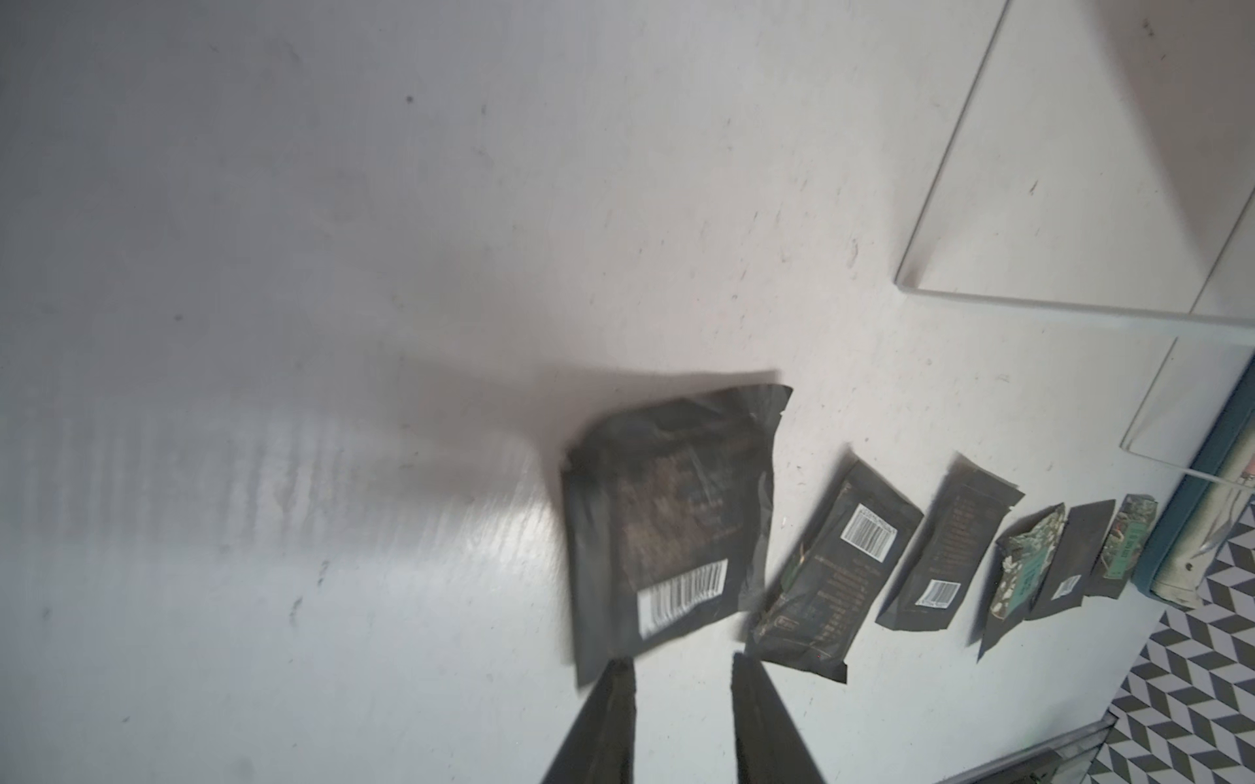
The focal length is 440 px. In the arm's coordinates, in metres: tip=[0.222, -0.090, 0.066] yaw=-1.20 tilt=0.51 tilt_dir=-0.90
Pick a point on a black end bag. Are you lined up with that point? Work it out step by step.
Black end bag: pixel (672, 517)
Going straight down, the gripper lands at: (585, 546)
Offset right in the image ~ 0.030 m
Offset up in the image ~ 0.001 m
Image right, in the arm's axes = (cos(yaw), sin(yaw)) = (cos(-1.20), sin(-1.20)) = (0.362, -0.932)
Image up, in the arm's axes = (-sin(yaw), cos(yaw)) = (0.932, 0.362)
Move = offset right * image right + offset up * image up = 0.030 * (0.362, -0.932) + 0.001 * (0.932, 0.362) = (0.012, -0.028) m
Target = tip + move = (0.222, -0.090) + (0.012, -0.028) = (0.234, -0.118) m
Distance to move = sqrt(0.012**2 + (-0.028)**2) = 0.030 m
Lined up (within 0.02 m)? 0.030 >= 0.02, so no
